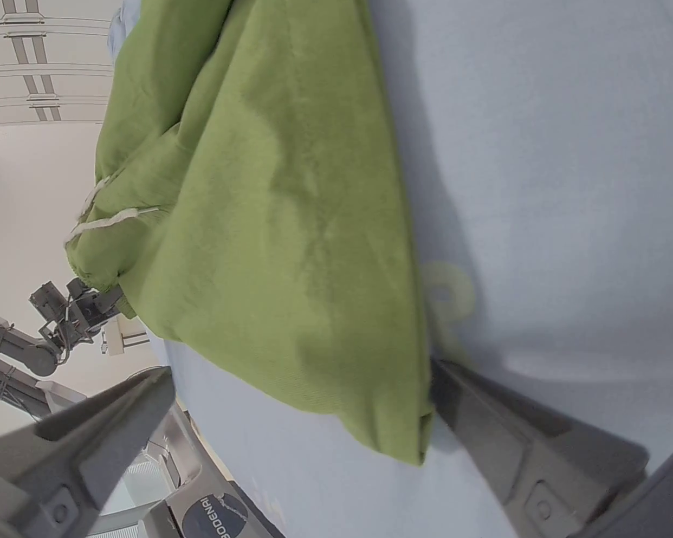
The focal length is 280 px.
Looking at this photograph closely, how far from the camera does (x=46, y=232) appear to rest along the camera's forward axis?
160.6cm

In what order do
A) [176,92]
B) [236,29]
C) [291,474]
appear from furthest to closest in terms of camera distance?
[291,474]
[176,92]
[236,29]

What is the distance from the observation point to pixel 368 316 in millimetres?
80

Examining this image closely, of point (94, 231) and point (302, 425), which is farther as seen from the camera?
point (94, 231)

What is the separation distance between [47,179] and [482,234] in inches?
114.25

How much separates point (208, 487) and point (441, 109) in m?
0.438

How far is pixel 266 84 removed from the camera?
0.074 meters

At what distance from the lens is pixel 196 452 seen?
359 mm

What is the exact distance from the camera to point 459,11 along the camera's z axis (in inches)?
1.99

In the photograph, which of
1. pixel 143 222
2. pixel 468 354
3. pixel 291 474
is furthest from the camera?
pixel 143 222

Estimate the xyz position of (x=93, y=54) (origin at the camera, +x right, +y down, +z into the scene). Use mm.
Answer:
(-1328, -1178, 907)

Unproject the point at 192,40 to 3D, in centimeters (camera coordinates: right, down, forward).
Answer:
(-6.9, -11.4, 10.0)

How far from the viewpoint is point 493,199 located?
60mm

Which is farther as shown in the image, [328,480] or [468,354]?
[328,480]

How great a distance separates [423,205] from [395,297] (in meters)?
0.026

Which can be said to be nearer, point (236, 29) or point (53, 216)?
point (236, 29)

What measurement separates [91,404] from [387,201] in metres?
0.095

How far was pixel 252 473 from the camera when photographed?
0.695ft

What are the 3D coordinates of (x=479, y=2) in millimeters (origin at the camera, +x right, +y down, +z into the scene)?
(38, -62, 47)

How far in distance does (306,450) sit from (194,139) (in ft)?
0.594

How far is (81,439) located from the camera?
0.137 feet

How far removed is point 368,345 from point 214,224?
82mm

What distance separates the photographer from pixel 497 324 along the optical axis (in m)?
0.064
